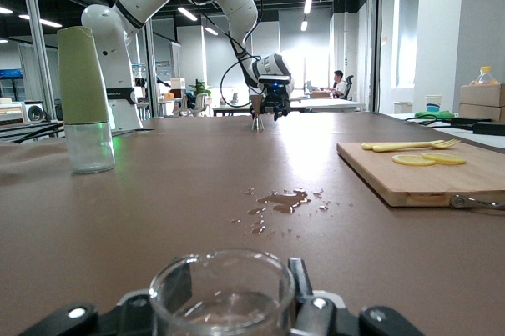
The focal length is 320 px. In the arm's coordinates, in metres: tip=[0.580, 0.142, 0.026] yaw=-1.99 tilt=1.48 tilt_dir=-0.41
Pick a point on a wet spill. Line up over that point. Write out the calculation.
Wet spill: at (279, 202)
Spot straight below the gripper: (239, 274)
Gap right in the picture ≈ 0.031 m
Gap up in the picture ≈ 0.205 m
Picture right, in the arm's axes = (cos(yaw), sin(yaw)) = (cos(-1.99), sin(-1.99)) = (-0.407, -0.913)
Picture up, in the arm's axes = (-sin(yaw), cos(yaw)) = (0.913, -0.407)
Move = gap right * picture right + gap up * picture up = 0.031 * (-0.407, -0.913) + 0.205 * (0.913, -0.407) = (0.175, -0.112) m
Target = tip + move = (0.580, 0.142) + (0.175, -0.112) = (0.755, 0.030) m
Length of the move = sqrt(0.175^2 + (-0.112)^2) = 0.208 m
Lined up before the move (within 0.02 m)? 0.208 >= 0.02, so no
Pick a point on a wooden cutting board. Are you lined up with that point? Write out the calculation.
Wooden cutting board: at (433, 176)
Spot straight below the gripper: (239, 274)
Gap right in the picture ≈ 0.222 m
Gap up in the picture ≈ 0.228 m
Picture right, in the arm's axes = (cos(yaw), sin(yaw)) = (cos(-1.99), sin(-1.99)) = (-0.407, -0.913)
Picture up, in the arm's axes = (-sin(yaw), cos(yaw)) = (0.913, -0.407)
Move = gap right * picture right + gap up * picture up = 0.222 * (-0.407, -0.913) + 0.228 * (0.913, -0.407) = (0.118, -0.295) m
Target = tip + move = (0.580, 0.142) + (0.118, -0.295) = (0.698, -0.153) m
Length of the move = sqrt(0.118^2 + (-0.295)^2) = 0.318 m
Lined up (within 0.02 m)? 0.318 >= 0.02, so no
